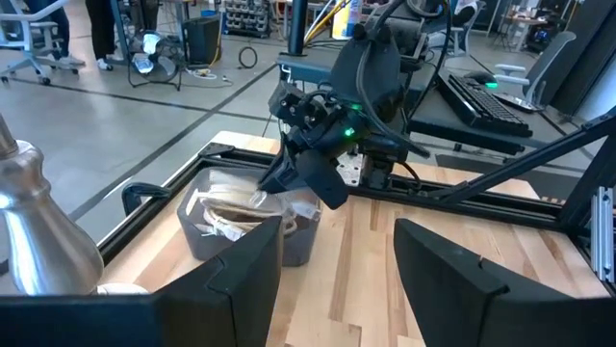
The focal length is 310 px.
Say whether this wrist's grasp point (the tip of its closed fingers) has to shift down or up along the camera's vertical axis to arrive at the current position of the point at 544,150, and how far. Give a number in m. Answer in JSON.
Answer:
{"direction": "up", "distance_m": 0.061}

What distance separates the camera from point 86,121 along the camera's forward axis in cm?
261.4

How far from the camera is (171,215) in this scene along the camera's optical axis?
0.534 metres

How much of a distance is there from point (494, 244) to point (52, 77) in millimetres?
4404

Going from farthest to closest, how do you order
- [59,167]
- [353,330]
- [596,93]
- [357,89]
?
1. [596,93]
2. [59,167]
3. [353,330]
4. [357,89]

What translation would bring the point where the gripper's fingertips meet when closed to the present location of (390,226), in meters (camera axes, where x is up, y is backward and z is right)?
(-0.070, -0.442, 0.130)

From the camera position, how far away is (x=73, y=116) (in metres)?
2.676

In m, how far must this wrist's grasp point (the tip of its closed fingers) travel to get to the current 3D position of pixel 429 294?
0.037

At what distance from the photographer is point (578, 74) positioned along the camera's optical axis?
130.74 inches

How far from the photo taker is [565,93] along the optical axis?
345.8cm

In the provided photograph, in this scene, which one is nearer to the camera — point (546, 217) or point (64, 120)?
point (546, 217)

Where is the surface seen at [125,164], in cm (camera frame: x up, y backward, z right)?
(8.3, -213.8, -127.8)

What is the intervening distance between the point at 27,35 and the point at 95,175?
2099 millimetres

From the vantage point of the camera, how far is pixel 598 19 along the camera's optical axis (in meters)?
3.097

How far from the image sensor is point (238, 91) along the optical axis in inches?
137.86

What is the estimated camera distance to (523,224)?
582 mm

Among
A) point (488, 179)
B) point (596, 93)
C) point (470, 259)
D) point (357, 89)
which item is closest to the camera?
point (470, 259)

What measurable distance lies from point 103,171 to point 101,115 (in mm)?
980

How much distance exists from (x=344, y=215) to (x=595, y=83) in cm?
408.4

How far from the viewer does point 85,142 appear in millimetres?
2335

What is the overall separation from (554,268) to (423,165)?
0.325m

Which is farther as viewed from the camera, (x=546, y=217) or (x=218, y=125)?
(x=218, y=125)

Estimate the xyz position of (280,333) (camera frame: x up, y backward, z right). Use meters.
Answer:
(-0.188, -0.374, -0.036)

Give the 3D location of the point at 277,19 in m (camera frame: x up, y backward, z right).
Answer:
(2.246, -4.458, -0.476)

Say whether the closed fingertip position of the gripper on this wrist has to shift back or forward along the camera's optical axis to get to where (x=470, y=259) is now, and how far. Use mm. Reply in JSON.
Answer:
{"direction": "back", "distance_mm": 36}

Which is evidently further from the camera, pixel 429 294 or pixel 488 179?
pixel 488 179

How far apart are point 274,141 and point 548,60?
2485 mm
